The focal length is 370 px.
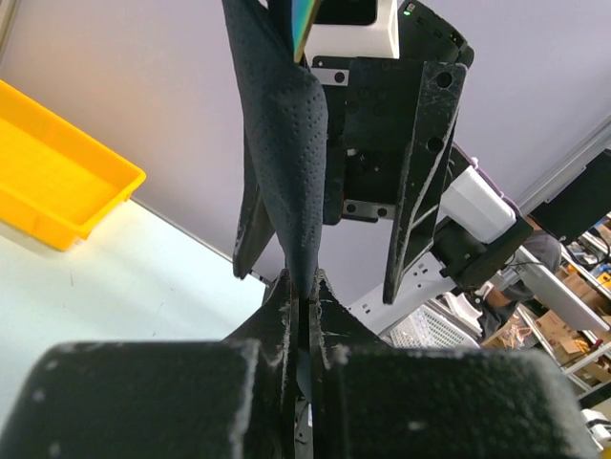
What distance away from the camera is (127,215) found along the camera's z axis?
0.715 meters

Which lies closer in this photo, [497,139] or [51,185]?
[51,185]

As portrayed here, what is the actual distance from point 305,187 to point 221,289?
658 mm

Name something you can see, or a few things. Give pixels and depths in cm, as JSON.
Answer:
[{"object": "napkin", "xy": [286, 143], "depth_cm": 9.4}]

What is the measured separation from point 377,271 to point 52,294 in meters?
0.671

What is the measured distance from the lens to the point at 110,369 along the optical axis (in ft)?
0.107

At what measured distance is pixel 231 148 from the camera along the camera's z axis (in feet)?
2.584

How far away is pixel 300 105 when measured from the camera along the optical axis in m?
0.090

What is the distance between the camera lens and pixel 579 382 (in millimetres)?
3748

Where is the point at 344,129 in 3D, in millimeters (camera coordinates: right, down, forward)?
(21, -61, 221)

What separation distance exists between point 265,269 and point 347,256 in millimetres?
201

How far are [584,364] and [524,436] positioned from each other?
191.71 inches

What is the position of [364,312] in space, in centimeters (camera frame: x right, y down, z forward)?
(8.5, 12.2, 57.3)

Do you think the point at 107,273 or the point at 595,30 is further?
the point at 595,30

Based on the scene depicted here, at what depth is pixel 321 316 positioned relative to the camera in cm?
9.5

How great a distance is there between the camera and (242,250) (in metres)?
0.178

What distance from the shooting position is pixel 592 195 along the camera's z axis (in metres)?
0.869

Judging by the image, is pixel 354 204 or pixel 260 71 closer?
pixel 260 71
